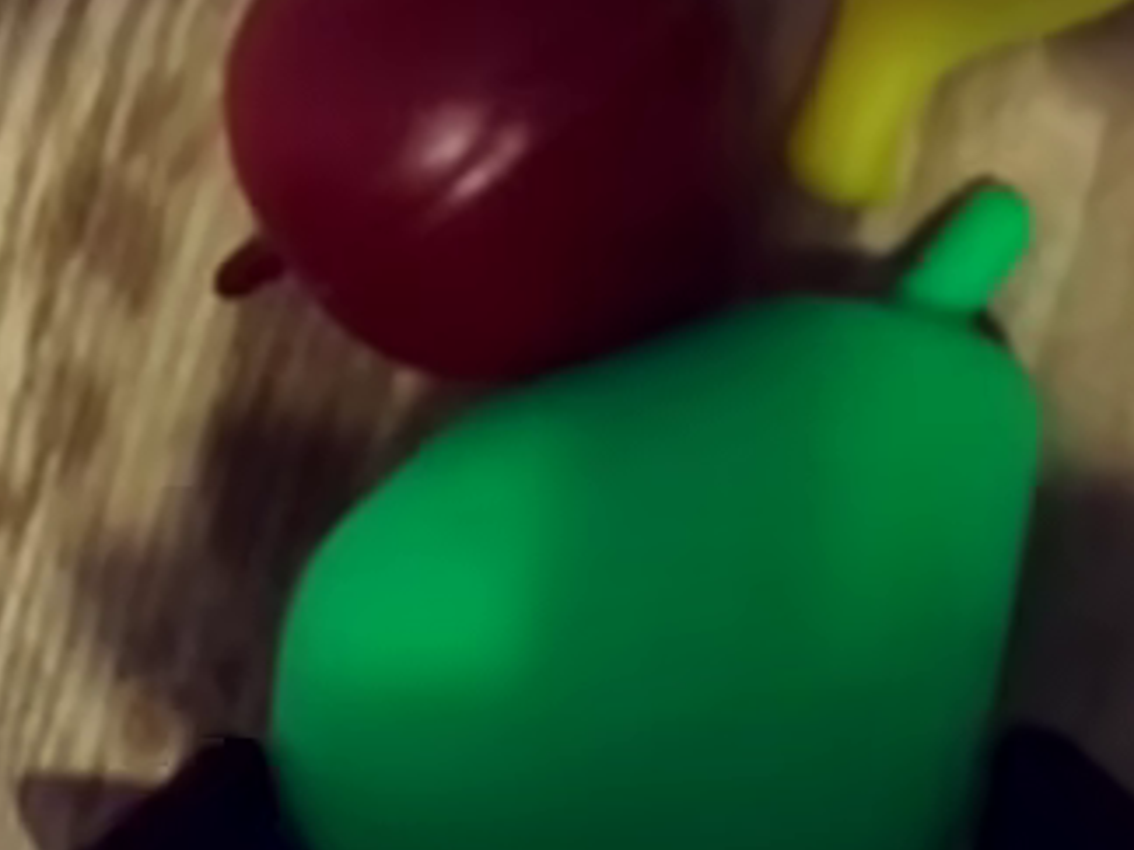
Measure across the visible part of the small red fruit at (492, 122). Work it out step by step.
Real span ≈ 4.6 cm
Edge pixels: (225, 122), (736, 122)
Span in the image = 736 - 225 = 511 px
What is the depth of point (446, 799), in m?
0.114
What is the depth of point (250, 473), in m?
0.163
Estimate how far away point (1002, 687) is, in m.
0.153
